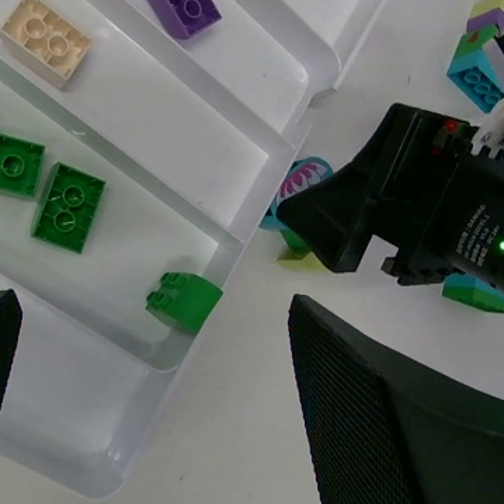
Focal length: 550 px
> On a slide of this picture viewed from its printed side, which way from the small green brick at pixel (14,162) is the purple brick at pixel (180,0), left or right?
Right
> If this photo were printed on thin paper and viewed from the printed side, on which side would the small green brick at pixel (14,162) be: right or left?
Left
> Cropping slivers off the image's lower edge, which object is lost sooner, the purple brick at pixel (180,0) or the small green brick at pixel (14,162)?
The small green brick
